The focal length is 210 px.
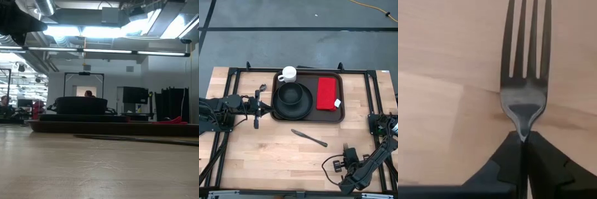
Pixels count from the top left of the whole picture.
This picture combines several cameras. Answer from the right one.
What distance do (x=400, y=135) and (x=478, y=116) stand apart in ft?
0.171

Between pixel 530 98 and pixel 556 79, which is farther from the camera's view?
pixel 556 79

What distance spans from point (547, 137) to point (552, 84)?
0.128 feet

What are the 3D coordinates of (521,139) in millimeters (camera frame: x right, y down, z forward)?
(10, 17, 87)

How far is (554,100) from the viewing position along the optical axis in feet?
0.493

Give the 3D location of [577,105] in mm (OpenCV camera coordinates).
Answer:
(60, 5, 151)

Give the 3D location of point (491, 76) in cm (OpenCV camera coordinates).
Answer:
(-0.4, -1.6, 14.8)

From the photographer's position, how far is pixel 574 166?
0.212 ft

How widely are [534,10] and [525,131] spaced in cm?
10.2

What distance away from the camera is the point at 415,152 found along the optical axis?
13.9 cm

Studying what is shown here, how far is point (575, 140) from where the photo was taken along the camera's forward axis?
0.487 ft

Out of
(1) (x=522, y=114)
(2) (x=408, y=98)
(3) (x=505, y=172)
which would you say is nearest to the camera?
(3) (x=505, y=172)

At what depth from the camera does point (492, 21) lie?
0.152 m

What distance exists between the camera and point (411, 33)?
5.78 inches

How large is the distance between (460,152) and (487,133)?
2.2cm

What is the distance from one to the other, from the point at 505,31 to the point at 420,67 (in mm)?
66

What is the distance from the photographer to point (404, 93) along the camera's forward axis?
14.2cm

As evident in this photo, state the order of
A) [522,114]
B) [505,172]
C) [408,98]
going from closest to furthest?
[505,172], [522,114], [408,98]

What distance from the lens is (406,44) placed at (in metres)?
0.146

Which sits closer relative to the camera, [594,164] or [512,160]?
[512,160]

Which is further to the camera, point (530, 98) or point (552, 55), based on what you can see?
point (552, 55)

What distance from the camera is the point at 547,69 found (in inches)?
6.00

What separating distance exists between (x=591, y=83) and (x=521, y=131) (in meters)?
0.086
